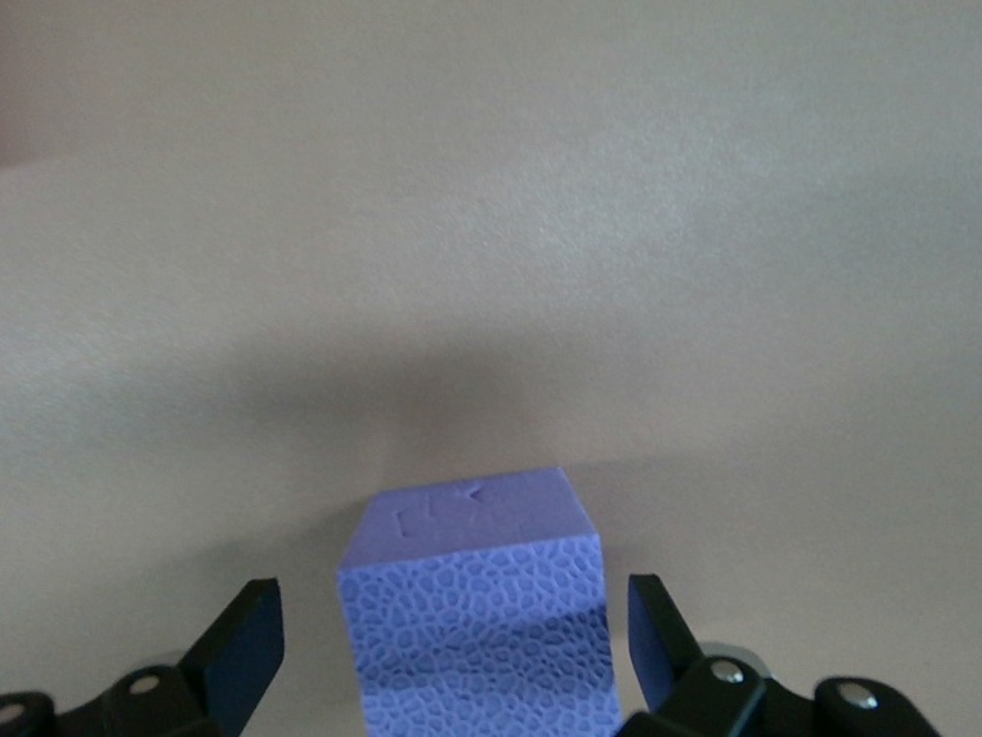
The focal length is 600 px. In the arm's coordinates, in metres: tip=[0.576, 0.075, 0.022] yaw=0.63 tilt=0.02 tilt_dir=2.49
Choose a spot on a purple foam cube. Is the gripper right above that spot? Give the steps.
Purple foam cube: at (471, 579)
Spot straight below the gripper: (455, 587)
Gap right in the image ~ 0.006 m
Gap up in the image ~ 0.014 m
Image right, in the arm's axes = (cos(yaw), sin(yaw)) = (cos(0.63), sin(0.63)) = (0.808, 0.589)
Image up, in the arm's axes = (-sin(yaw), cos(yaw)) = (-0.589, 0.808)
Move = gap right * image right + gap up * image up = 0.006 * (0.808, 0.589) + 0.014 * (-0.589, 0.808) = (-0.003, 0.015) m
New position = tip + move = (0.576, 0.075) + (-0.003, 0.015) = (0.573, 0.090) m
Distance to move = sqrt((-0.003)**2 + 0.015**2) = 0.015 m
Lined up (within 0.02 m)? 0.015 < 0.02, so yes
